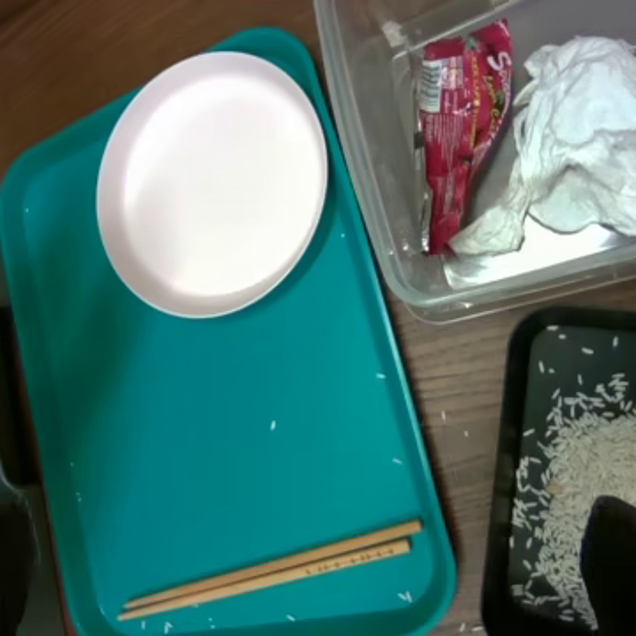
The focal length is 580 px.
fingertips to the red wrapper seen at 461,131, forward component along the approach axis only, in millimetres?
272 mm
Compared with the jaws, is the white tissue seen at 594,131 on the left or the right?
right
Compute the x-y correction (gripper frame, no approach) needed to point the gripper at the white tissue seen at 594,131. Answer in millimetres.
right 142 mm, then up 37 mm
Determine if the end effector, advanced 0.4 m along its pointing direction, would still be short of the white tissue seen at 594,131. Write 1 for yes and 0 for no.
0
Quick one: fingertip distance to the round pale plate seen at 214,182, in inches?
14 in
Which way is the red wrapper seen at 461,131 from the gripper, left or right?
right
